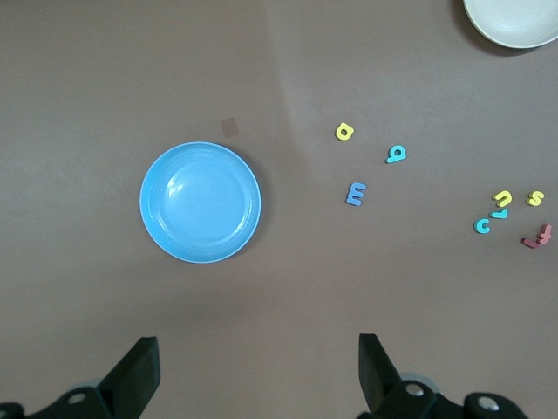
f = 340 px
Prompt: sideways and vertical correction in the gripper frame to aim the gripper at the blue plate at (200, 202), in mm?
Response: left 126, up 44

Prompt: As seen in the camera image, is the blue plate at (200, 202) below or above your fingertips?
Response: above

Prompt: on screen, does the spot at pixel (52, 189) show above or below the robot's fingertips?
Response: above

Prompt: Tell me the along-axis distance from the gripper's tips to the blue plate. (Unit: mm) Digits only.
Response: 409

